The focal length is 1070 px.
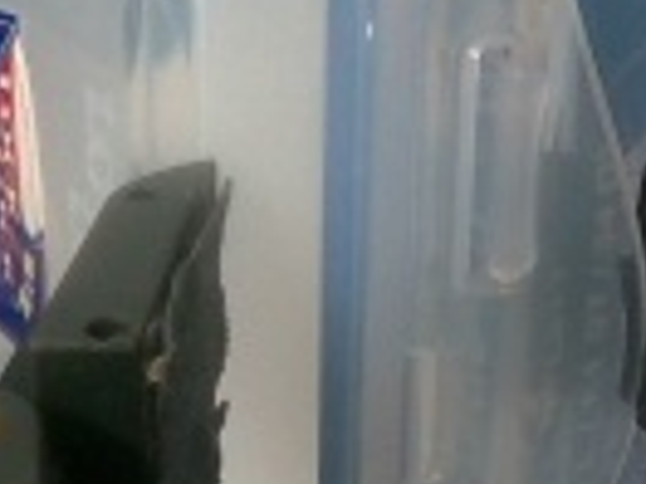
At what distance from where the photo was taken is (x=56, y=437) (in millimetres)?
71

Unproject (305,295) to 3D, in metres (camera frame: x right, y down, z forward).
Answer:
(-0.002, 0.005, 0.096)

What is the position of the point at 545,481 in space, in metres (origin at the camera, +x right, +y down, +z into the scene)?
(0.022, 0.024, 0.106)

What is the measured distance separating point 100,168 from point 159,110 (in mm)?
34

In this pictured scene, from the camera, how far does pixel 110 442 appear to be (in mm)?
72

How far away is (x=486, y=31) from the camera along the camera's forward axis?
8.7cm

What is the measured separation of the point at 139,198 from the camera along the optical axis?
9.5cm

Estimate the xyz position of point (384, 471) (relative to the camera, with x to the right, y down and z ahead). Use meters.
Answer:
(0.005, 0.020, 0.094)

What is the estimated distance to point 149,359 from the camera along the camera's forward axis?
0.072 meters

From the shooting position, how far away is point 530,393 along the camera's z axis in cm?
9.9

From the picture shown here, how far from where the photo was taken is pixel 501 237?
9.2cm

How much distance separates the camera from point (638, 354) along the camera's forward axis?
106 mm

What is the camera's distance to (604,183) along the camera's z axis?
98mm

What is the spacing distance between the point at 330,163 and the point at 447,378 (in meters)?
0.022
